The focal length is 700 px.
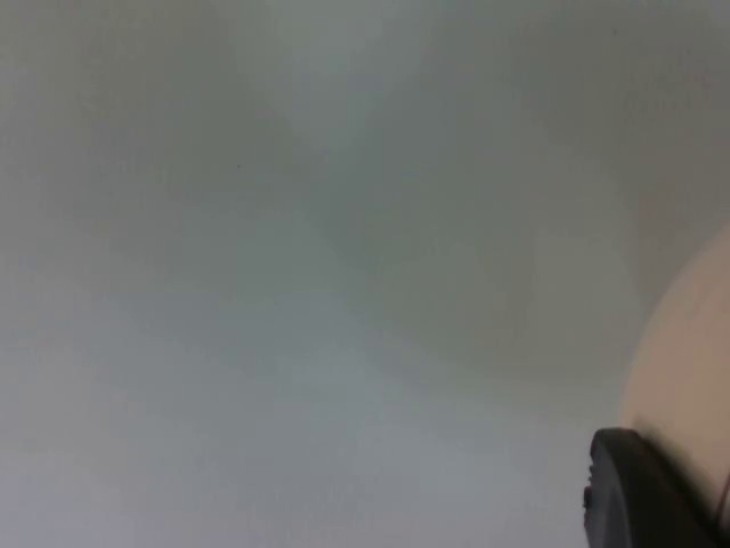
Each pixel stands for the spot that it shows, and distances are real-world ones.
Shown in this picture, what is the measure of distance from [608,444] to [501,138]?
0.401 feet

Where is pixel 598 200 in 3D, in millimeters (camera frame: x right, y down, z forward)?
(70, -27, 216)

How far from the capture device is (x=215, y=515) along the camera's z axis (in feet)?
0.748

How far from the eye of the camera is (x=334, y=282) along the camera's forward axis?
0.709ft

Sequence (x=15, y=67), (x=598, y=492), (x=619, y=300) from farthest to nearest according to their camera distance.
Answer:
(x=619, y=300)
(x=15, y=67)
(x=598, y=492)

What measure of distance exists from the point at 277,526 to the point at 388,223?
0.106 meters

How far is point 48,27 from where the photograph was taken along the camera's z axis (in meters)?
0.193

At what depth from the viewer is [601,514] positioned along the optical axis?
11.2cm

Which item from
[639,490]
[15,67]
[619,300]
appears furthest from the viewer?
[619,300]

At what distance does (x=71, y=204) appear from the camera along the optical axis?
0.668 feet

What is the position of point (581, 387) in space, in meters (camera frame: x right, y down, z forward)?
(0.070, 0.033, 0.232)

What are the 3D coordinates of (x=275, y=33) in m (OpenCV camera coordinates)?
(-0.027, -0.072, 0.200)

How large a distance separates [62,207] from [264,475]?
10.3 centimetres

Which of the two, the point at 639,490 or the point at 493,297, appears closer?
the point at 639,490

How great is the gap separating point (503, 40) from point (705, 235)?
90 mm

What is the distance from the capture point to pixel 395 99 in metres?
0.203

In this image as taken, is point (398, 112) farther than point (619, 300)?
No

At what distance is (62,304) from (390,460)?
0.113 m

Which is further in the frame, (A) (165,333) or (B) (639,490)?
(A) (165,333)

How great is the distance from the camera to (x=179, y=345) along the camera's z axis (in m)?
0.215

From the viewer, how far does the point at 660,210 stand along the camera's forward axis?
0.222m

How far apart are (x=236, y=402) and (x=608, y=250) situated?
0.417 ft

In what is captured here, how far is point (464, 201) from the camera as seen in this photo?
0.214 meters
